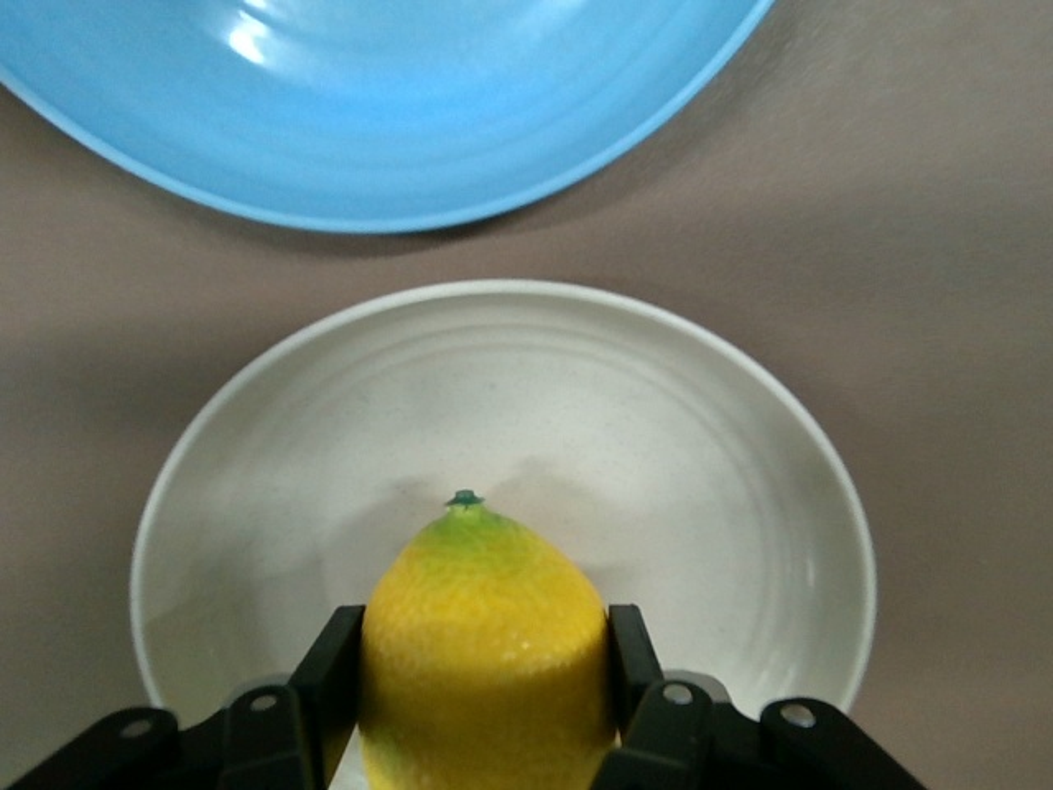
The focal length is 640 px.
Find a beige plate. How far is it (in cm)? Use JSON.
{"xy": [658, 432], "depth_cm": 15.5}
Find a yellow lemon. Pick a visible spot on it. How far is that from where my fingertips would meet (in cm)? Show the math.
Where the fingertips would meet: pixel (488, 629), depth: about 16.4 cm
Yellow lemon: pixel (482, 659), depth: about 12.6 cm
Forward = object depth - fingertip depth = 12.6 - 16.4 = -3.8 cm
Right of the fingertips: about 0.1 cm
Down from the fingertips: about -0.8 cm
Distance = sqrt(forward^2 + right^2 + down^2) = sqrt((-3.8)^2 + 0.1^2 + (-0.8)^2) = 3.9 cm
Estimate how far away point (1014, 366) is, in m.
0.17
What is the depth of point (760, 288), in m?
0.16
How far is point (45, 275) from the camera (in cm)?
15.2
